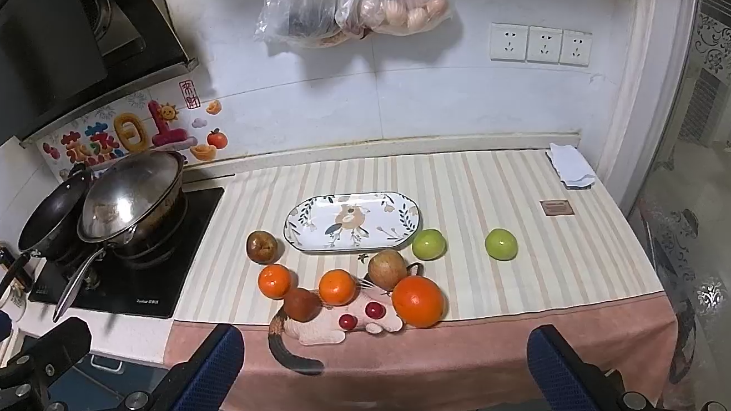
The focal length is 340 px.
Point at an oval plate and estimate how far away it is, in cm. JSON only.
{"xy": [308, 234], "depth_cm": 70.0}
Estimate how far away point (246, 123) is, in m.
0.81
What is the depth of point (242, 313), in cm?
58.6
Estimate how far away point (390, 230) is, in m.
0.69
